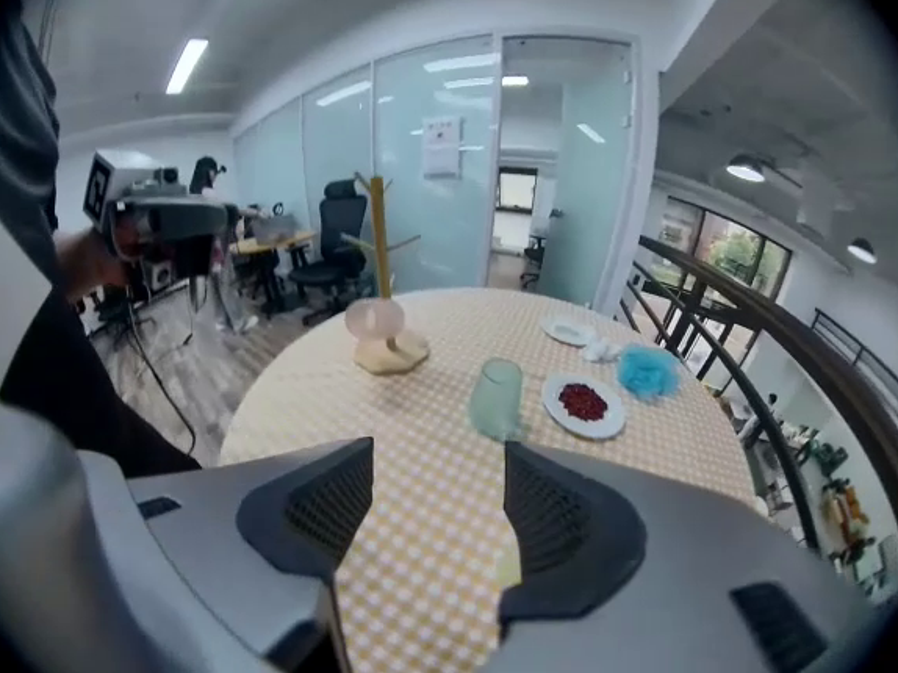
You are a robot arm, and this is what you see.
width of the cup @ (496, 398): 0.067 meters.
